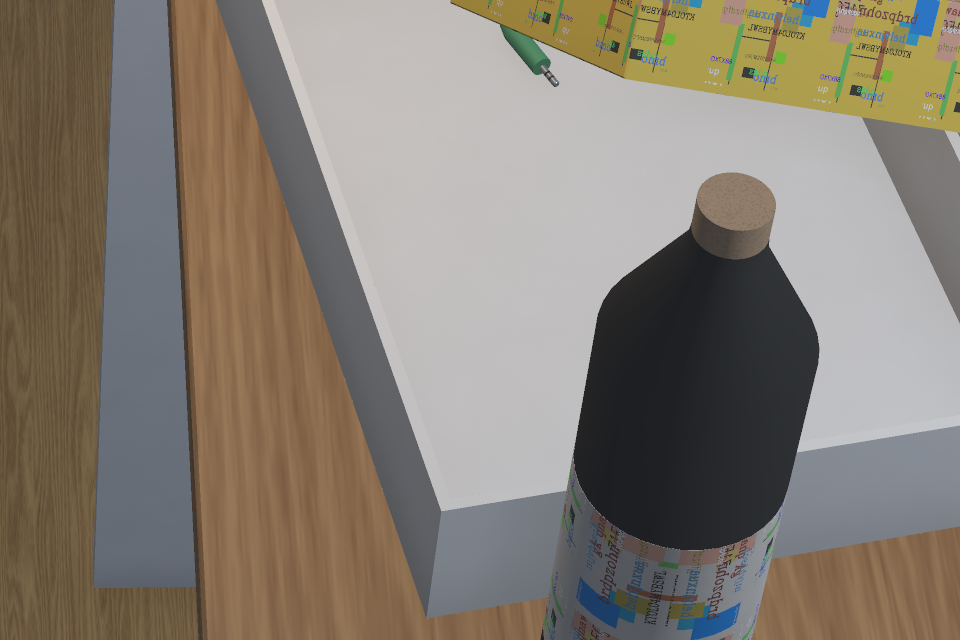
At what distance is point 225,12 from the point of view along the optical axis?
196.1cm

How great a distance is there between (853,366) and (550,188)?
6.85 inches

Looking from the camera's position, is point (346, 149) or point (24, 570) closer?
point (346, 149)

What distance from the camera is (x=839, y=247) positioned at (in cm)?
190.4

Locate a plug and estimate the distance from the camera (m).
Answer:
[530,54], 1.958 m

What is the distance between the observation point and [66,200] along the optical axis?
124.20 inches

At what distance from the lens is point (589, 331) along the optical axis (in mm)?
1853

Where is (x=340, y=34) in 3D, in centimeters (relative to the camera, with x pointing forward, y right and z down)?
(196.8, -6.9, -14.2)

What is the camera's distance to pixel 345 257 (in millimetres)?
1785

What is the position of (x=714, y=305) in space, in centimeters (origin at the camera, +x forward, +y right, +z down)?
(150.2, 8.9, -0.5)

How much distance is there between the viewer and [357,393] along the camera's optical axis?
5.912ft

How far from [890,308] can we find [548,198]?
172 millimetres

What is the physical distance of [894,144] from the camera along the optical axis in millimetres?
1926

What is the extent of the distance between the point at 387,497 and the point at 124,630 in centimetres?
113.5

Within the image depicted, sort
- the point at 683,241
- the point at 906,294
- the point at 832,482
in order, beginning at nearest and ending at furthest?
the point at 683,241
the point at 832,482
the point at 906,294

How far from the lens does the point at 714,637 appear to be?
1627mm

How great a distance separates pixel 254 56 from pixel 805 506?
36.3cm
